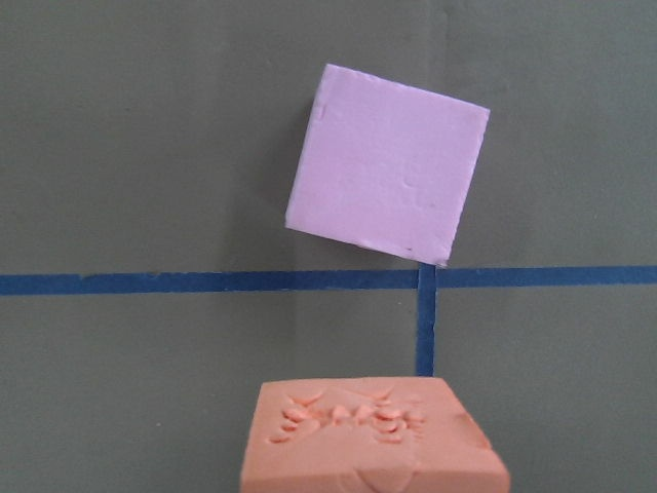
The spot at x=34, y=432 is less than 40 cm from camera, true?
yes
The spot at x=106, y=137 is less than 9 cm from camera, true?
no
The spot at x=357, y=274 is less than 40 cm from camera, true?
yes
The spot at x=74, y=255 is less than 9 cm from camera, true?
no
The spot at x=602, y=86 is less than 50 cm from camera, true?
yes
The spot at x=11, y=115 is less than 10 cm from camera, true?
no
